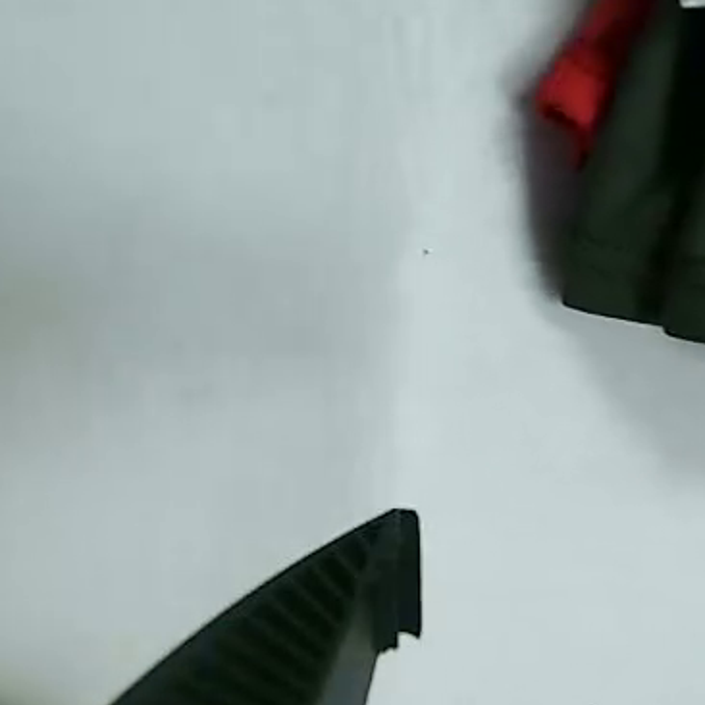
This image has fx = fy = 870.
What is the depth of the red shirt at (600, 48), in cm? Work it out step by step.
True size ≈ 1.3 cm
Edges: (573, 36), (625, 60)
Apparent size = √((625 − 573)² + (60 − 36)²) = 57 px
Depth = focal length × true size / apparent size = 870 × 1.3 / 57 = 19.8 cm
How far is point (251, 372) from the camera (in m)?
0.204
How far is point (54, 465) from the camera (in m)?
0.197
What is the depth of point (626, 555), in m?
0.231
